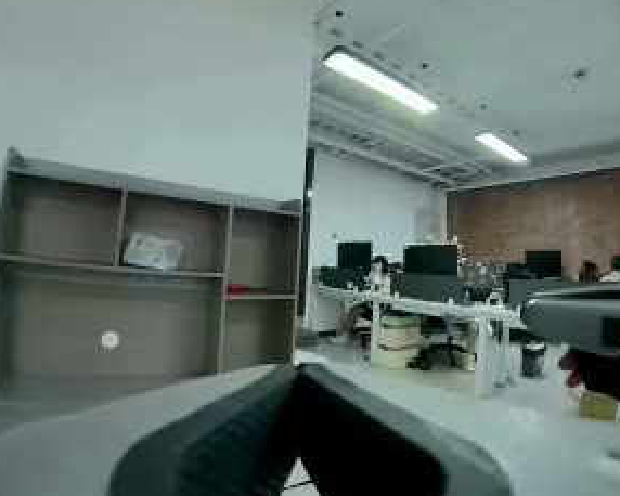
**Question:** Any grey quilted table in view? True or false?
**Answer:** False

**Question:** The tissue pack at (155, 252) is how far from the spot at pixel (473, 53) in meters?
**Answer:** Around 2.90 m

